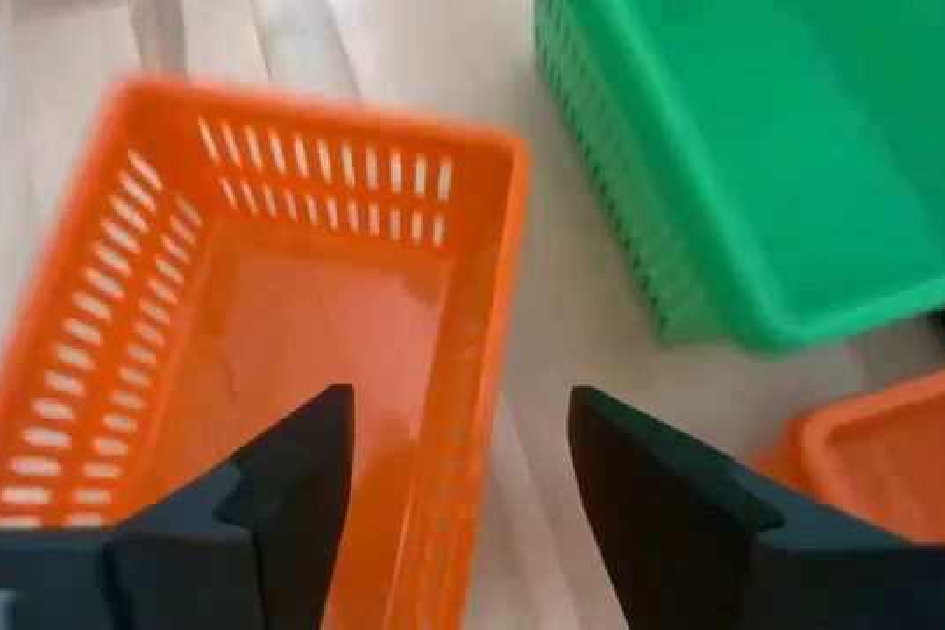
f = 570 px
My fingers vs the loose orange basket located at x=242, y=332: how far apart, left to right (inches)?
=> Left by 2.7 in.
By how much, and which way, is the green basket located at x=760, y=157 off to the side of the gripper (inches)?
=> Right by 4.9 in.
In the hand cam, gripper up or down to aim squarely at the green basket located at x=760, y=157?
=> Up.
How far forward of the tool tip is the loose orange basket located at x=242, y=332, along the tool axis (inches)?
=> About 3.4 in.
